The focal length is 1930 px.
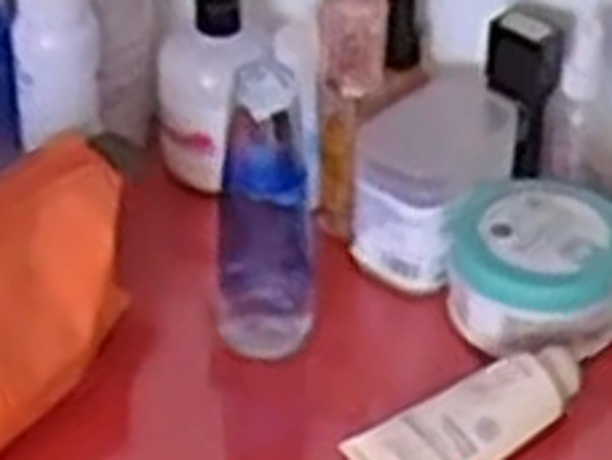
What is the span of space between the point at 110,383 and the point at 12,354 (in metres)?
0.107

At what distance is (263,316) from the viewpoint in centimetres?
98.8

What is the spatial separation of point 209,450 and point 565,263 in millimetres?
322

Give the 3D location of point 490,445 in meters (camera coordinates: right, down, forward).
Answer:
(0.089, 0.105, 0.934)

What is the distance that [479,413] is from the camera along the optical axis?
934 mm

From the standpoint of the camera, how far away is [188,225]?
1.162m

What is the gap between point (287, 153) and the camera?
3.183 feet

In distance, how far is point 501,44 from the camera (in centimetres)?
104.4

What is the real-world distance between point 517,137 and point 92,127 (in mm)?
230

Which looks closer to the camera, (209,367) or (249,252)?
(249,252)

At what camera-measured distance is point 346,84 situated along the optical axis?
1028 millimetres

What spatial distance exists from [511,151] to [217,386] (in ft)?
0.895

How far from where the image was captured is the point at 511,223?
997mm

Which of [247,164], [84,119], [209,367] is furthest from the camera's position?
[209,367]

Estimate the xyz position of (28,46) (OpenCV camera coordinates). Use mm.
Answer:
(-143, -95, 1026)

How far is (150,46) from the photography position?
1115 mm

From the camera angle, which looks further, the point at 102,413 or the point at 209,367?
the point at 209,367

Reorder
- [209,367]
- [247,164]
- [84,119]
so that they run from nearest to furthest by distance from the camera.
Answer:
[247,164], [84,119], [209,367]

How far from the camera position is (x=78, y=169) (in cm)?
98.0

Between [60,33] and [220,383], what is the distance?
0.279 meters

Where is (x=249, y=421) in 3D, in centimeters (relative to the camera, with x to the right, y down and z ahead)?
(-3.1, 10.7, 108.6)

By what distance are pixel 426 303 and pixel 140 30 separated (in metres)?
0.221
